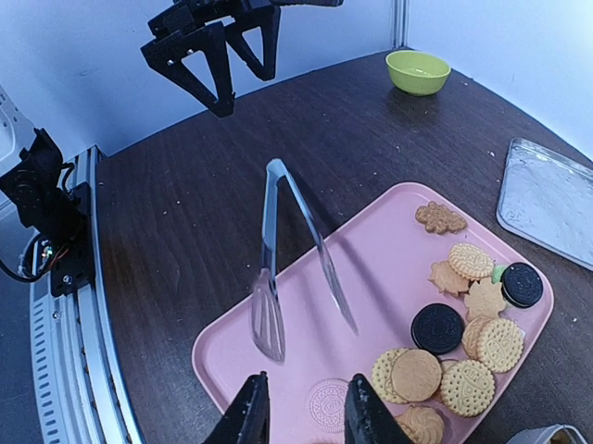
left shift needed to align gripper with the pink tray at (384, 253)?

no

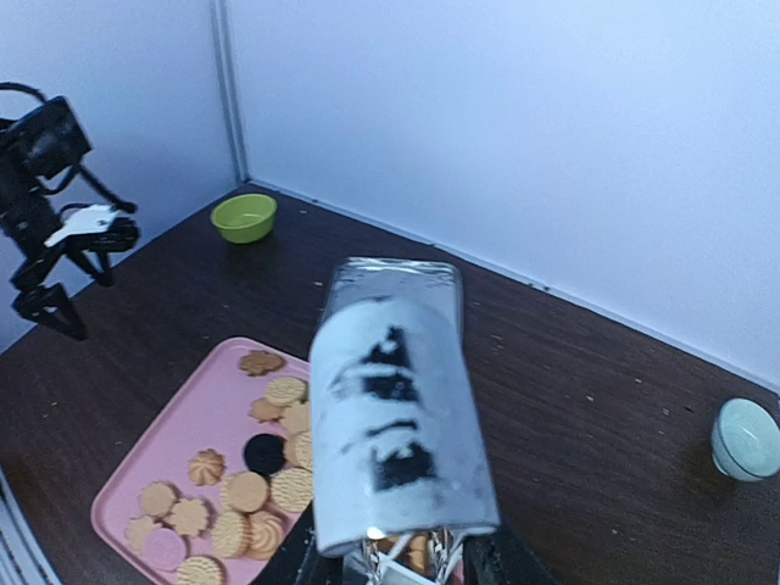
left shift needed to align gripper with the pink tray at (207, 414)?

yes

